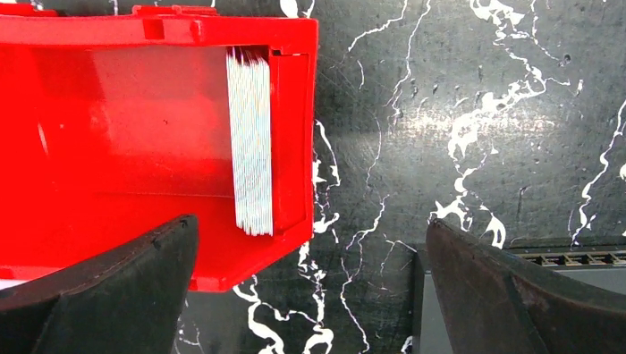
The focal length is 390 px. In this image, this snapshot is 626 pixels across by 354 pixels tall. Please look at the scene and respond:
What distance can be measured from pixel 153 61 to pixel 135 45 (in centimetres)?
8.4

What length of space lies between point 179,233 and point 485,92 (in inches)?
7.07

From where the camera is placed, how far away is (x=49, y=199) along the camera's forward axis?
240 millimetres

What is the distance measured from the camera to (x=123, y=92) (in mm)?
224

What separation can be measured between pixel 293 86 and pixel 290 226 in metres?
0.07

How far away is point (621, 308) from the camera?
0.06m

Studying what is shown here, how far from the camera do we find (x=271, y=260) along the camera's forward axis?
19.9cm

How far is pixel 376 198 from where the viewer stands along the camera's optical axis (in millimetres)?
247

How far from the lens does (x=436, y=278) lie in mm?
136

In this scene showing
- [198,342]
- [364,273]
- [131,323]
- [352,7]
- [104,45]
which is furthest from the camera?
[198,342]

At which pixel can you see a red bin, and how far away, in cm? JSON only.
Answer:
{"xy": [123, 130], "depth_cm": 23.3}

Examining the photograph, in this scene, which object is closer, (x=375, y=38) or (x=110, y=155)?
(x=375, y=38)

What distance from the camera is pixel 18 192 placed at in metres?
0.23

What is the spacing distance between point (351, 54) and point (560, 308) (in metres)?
0.17

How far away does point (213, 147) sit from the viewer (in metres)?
0.23

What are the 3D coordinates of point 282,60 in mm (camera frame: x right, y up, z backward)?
(-13, 51, -169)

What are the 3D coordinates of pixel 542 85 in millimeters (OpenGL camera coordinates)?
(128, 51, -213)

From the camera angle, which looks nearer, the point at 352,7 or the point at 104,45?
the point at 104,45
